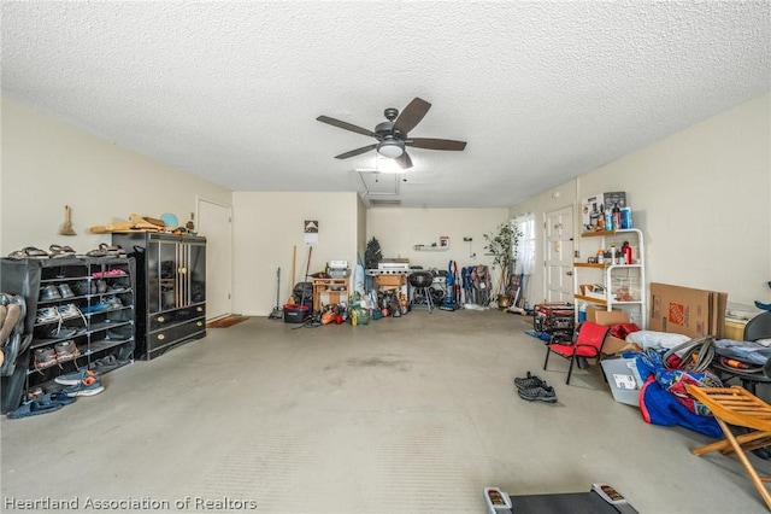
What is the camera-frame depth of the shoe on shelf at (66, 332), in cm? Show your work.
Opposite edges: (45, 335), (82, 330)
Actual span across the view: about 35.5 cm
Span in the image = sqrt((82 - 45)^2 + (335 - 330)^2) = 37 px
Focal length: about 270 px
Depth = focal length * actual span / span in the image = 270 * 35.5 / 37 = 259.1 cm
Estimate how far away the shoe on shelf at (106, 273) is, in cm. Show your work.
Opposite edges: (91, 276), (125, 271)
Actual span across the view: about 38.8 cm
Span in the image = sqrt((125 - 91)^2 + (276 - 271)^2) = 34 px
Depth = focal length * actual span / span in the image = 270 * 38.8 / 34 = 308.1 cm
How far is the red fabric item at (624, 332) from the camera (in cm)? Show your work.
Opposite edges: (610, 333), (639, 329)
Actual span across the view: about 34.5 cm
Span in the image = sqrt((639 - 610)^2 + (333 - 329)^2) = 29 px
Depth = focal length * actual span / span in the image = 270 * 34.5 / 29 = 321.2 cm
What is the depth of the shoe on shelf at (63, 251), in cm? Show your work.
Opposite edges: (49, 251), (75, 251)
Actual span across the view: about 25.4 cm
Span in the image = 75 - 49 = 26 px
Depth = focal length * actual span / span in the image = 270 * 25.4 / 26 = 263.8 cm
